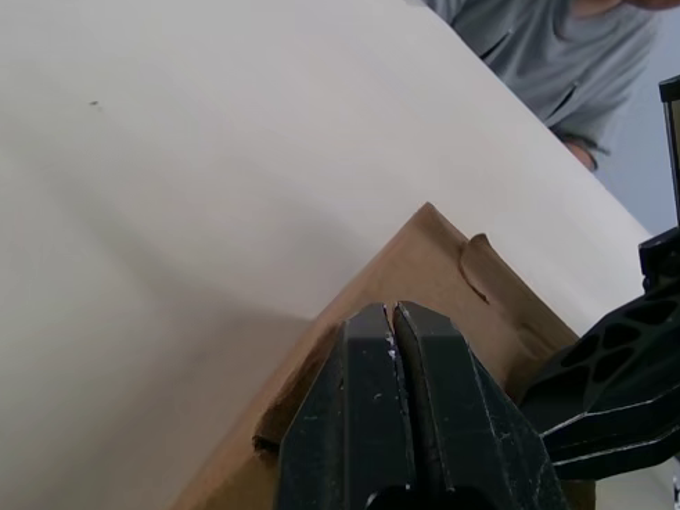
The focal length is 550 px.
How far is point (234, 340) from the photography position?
0.513ft

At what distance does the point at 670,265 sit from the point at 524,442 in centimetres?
11.1

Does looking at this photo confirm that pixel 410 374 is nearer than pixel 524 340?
Yes

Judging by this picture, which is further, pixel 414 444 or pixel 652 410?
pixel 652 410

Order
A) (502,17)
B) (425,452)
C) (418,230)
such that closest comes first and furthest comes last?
(425,452) < (418,230) < (502,17)

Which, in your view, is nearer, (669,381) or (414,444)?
(414,444)

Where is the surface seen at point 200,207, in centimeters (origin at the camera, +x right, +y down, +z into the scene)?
(-4.7, -1.6, 18.3)

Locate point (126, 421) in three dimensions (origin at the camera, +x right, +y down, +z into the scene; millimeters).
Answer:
(-48, 38, 119)

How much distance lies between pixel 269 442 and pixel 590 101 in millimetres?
983

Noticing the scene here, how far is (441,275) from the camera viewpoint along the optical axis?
13.8 centimetres

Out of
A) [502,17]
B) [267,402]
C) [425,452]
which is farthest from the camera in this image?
[502,17]

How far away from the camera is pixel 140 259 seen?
15.4 centimetres

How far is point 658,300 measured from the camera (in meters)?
0.129

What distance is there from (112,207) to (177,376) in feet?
0.188

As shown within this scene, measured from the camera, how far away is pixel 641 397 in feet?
0.353

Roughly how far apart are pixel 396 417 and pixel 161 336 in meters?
0.096

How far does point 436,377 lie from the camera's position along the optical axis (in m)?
0.068

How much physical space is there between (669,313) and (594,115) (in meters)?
0.907

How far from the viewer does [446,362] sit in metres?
0.071

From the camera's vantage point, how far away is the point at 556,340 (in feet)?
0.529

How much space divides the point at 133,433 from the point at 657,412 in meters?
0.111

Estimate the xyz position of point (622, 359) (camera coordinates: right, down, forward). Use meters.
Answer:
(0.062, 0.023, 0.116)

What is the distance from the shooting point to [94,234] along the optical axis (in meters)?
0.150
